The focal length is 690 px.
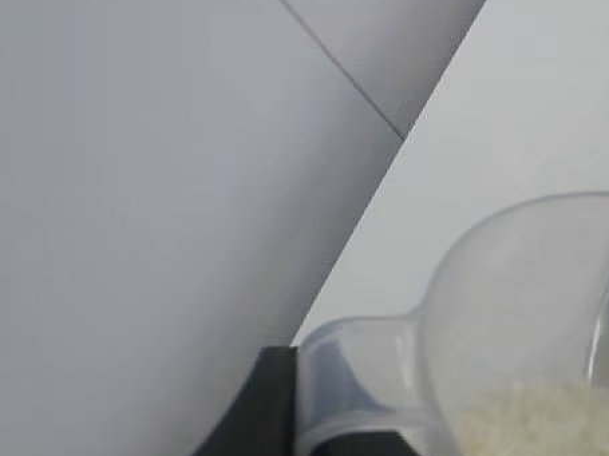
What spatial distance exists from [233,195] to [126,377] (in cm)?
13.7

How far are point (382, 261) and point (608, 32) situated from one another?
0.621 feet

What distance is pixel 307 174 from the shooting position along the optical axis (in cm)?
50.9

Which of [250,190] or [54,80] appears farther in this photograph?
[250,190]

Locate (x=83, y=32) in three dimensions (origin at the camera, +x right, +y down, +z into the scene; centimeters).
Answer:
(-12.3, -10.9, 39.0)

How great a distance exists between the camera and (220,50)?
0.447m

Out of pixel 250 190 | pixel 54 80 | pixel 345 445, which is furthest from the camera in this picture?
pixel 250 190

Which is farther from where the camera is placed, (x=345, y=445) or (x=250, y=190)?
(x=250, y=190)

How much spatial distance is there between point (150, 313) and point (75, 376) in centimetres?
5.8

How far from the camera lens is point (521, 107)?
0.422m

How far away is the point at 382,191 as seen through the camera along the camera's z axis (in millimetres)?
461

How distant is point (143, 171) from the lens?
0.427m

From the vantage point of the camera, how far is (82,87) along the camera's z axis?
0.395 m

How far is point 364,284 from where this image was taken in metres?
0.425

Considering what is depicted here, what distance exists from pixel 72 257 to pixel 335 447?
1.151ft

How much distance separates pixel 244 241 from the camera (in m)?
0.483

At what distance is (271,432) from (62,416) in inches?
14.47

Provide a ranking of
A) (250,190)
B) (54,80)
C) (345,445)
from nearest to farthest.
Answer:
(345,445)
(54,80)
(250,190)

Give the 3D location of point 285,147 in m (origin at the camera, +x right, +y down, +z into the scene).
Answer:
(-0.013, -0.057, 0.493)

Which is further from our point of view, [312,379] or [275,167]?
[275,167]

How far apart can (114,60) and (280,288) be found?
0.650 feet

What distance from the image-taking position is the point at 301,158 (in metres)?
0.503

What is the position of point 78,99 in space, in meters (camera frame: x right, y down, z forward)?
(-0.128, -0.073, 0.394)
